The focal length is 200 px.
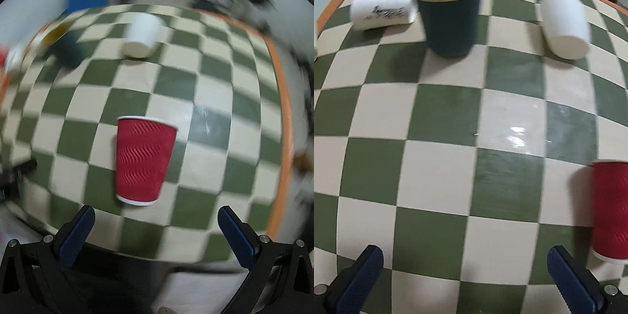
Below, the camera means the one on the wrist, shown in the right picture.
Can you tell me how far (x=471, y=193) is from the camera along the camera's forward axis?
0.213 metres

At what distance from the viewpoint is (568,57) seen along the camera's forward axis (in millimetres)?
243

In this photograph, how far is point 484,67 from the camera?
0.245 m

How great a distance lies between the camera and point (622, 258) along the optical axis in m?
0.150

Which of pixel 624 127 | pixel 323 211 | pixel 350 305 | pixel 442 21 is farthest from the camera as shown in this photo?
pixel 624 127

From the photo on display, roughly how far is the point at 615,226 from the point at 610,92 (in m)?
0.208

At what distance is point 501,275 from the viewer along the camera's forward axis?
19.6cm

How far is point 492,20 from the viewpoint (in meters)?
0.266

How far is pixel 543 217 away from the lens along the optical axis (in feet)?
0.691

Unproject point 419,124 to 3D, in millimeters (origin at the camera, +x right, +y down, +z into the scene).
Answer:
(-58, -39, 226)

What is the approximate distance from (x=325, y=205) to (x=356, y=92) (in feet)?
0.502

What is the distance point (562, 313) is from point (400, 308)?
21.0 centimetres

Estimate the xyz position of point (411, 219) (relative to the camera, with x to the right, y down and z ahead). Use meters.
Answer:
(-0.064, 0.067, 0.205)

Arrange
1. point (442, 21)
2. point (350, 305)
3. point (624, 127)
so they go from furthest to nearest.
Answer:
1. point (624, 127)
2. point (442, 21)
3. point (350, 305)

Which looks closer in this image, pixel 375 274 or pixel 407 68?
pixel 375 274

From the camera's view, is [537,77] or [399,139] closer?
[399,139]

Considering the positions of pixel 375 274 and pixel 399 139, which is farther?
pixel 399 139

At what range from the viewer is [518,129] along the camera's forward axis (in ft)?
0.754

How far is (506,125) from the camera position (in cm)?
23.0

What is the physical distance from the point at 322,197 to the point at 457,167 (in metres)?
0.179

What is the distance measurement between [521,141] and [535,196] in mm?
64

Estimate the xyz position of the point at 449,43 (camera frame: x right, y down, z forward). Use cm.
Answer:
(-2.4, -13.5, 21.2)

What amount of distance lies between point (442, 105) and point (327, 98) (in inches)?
6.87
